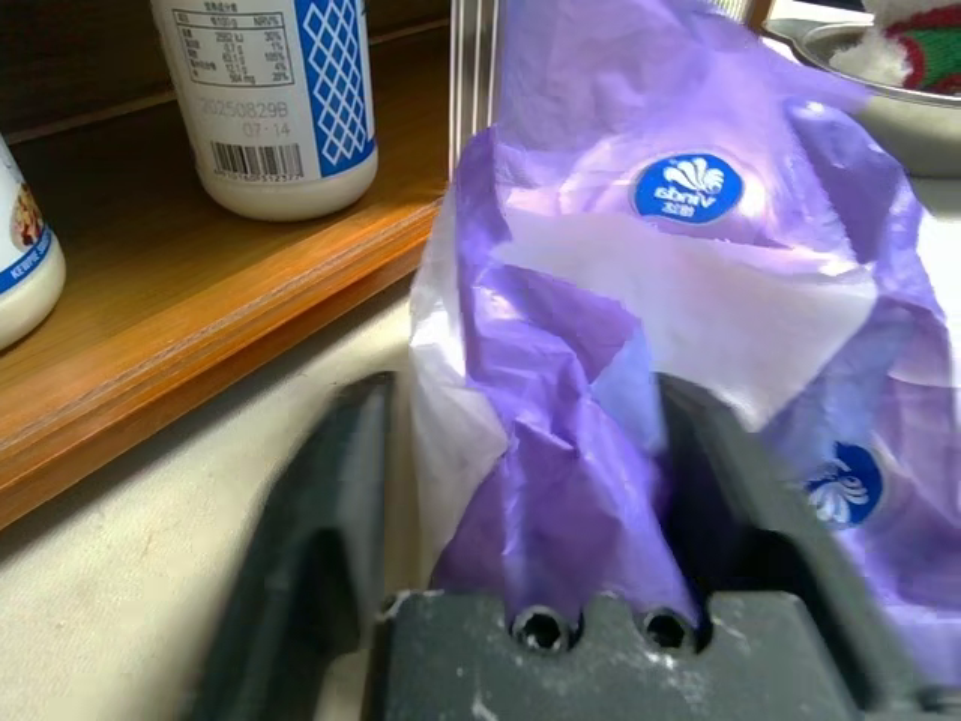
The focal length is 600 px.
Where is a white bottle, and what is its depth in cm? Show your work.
Location: (272, 74)
Edges: (183, 113), (370, 98)
Span in pixels = sqrt((370 - 183)^2 + (113 - 98)^2) = 188 px
Actual span: about 5.1 cm
Depth = focal length * actual span / span in pixels = 600 * 5.1 / 188 = 16.3 cm
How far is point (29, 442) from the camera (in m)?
0.115
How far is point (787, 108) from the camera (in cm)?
12.1
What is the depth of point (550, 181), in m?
0.115
